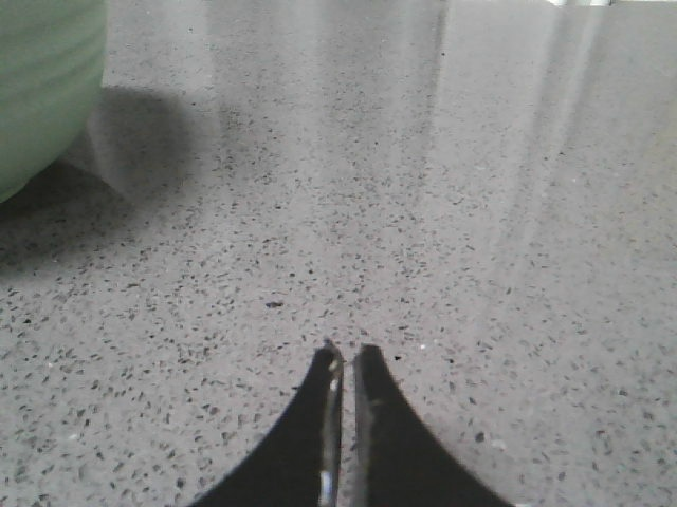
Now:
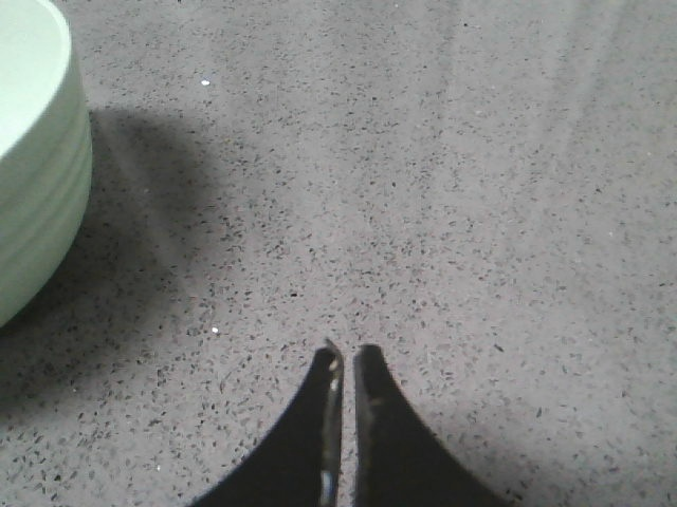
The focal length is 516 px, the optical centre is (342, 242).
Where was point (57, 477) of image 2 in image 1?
[27, 320]
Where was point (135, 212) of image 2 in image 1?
[133, 150]
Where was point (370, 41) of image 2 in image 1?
[359, 59]
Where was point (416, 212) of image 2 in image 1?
[396, 161]
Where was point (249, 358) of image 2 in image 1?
[231, 247]
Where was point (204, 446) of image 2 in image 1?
[181, 303]
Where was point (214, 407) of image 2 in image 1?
[193, 277]
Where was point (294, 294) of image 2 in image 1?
[278, 207]
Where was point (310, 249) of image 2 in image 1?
[296, 180]
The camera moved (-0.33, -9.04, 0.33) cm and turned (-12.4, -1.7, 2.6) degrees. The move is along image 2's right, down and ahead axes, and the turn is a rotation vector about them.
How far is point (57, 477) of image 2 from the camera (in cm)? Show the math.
Match in image 1: (27, 320)
Lens distortion: small
Corrected for the turn = (27, 320) rotated by (12.4, 1.7, -2.6) degrees = (52, 221)
Disparity in y = 221 − 477 = -256 px
Pixels from centre = 221 − 242 = -21 px
Depth = (focal length × move down − pixels from centre × move ahead) / disparity = (516 × (-9.04) − (-21) × 0.33) / (-256) = (-4664.64 − (-6.93)) / (-256) = -4657.71 / (-256) = 18.2 cm
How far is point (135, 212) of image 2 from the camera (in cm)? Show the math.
Match in image 1: (133, 150)
Lens distortion: small
Corrected for the turn = (133, 150) rotated by (12.4, 1.7, -2.6) degrees = (131, 40)
Disparity in y = 40 − 212 = -172 px
Pixels from centre = 40 − 242 = -202 px
Depth = (focal length × move down − pixels from centre × move ahead) / disparity = (516 × (-9.04) − (-202) × 0.33) / (-172) = (-4664.64 − (-66.66)) / (-172) = -4597.98 / (-172) = 26.7 cm
